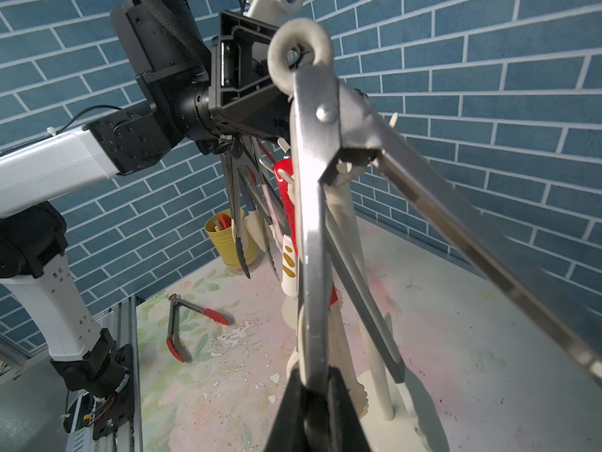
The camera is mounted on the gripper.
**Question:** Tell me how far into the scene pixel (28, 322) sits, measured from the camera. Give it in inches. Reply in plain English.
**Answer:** Maybe 27.7 in.

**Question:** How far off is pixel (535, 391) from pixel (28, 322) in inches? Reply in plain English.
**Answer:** approx 45.0 in

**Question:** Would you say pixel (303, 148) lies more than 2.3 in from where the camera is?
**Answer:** yes

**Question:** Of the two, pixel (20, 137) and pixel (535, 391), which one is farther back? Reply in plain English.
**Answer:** The farther one is pixel (20, 137).

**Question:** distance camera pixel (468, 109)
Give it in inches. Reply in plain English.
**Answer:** Close to 17.8 in.

